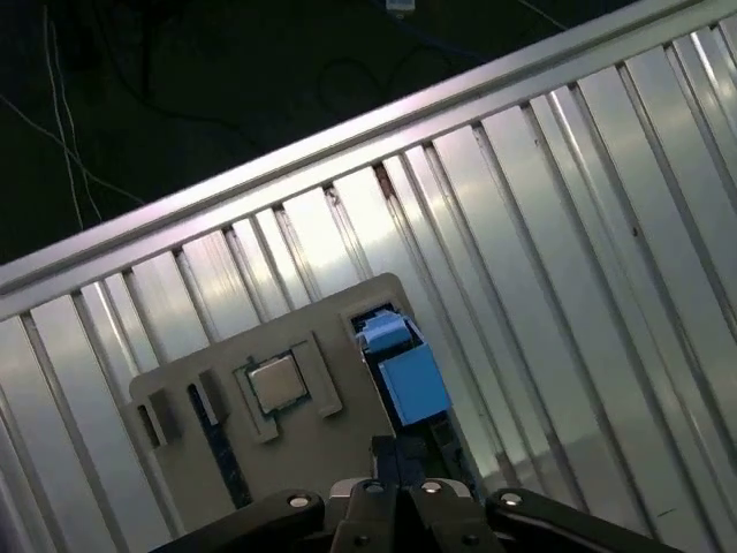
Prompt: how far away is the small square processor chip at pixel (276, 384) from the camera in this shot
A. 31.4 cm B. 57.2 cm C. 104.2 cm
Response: A

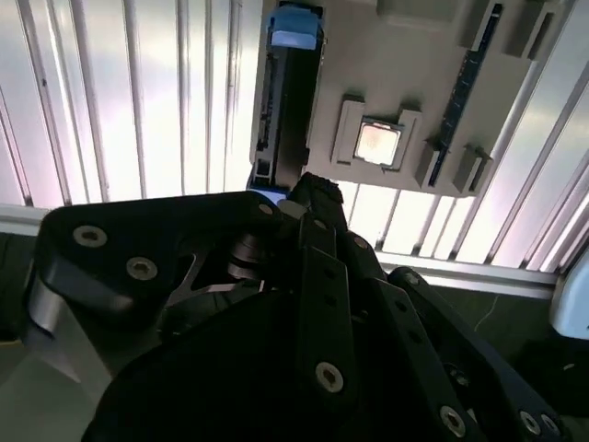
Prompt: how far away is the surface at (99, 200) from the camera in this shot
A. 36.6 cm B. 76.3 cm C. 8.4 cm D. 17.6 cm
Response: A

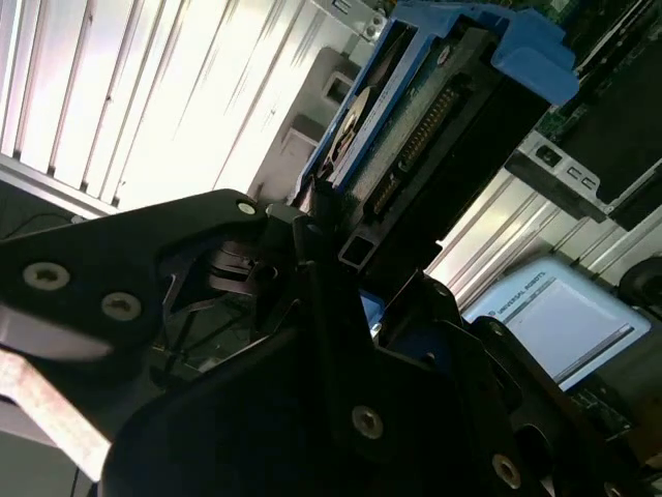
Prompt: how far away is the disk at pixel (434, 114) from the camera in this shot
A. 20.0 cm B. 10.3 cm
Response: B

